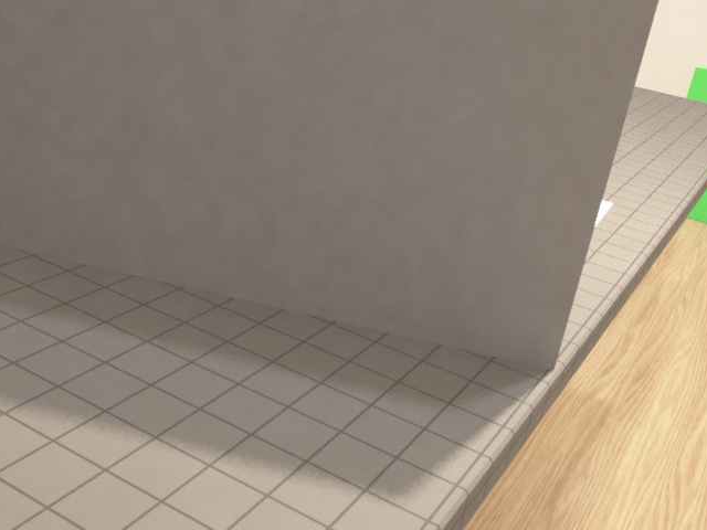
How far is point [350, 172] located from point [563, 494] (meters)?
1.355
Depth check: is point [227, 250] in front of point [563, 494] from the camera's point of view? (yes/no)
Yes
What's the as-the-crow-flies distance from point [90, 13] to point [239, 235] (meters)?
0.148
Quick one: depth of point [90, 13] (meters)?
0.465
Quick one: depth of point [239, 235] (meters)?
0.497
